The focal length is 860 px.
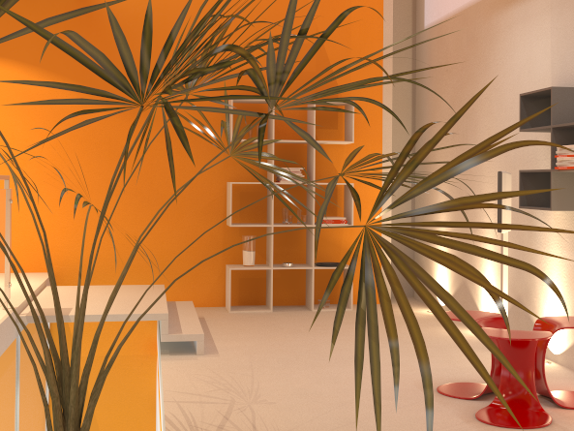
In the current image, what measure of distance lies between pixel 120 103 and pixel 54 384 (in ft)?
3.68

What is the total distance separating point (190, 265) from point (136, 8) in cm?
253

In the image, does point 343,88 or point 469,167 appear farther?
point 343,88

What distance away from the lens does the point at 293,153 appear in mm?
8493

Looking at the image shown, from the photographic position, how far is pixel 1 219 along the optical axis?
5441 mm

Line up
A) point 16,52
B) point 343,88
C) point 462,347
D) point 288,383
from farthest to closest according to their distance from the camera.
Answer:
point 16,52 > point 288,383 > point 343,88 > point 462,347

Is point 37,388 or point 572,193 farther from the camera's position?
point 37,388

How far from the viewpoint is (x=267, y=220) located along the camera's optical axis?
8.37 metres

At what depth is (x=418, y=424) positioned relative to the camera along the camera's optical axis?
441 centimetres

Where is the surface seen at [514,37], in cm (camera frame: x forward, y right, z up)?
(651, 176, 137)

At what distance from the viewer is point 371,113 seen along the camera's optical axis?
28.2 feet

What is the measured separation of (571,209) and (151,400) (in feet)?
15.3

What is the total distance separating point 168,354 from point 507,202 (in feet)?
8.72

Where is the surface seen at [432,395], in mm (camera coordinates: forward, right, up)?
(2061, 346, -427)

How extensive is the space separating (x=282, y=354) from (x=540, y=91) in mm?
2538

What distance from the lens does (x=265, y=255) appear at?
27.8 ft

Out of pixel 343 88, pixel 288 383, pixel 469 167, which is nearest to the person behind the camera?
pixel 469 167

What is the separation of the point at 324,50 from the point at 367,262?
21.0 ft

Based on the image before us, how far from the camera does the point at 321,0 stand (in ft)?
27.8

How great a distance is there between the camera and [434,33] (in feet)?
27.5

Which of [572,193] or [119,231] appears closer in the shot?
[572,193]

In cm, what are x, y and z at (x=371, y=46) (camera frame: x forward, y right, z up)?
(857, 85, 171)

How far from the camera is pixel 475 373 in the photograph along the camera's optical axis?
5575 millimetres
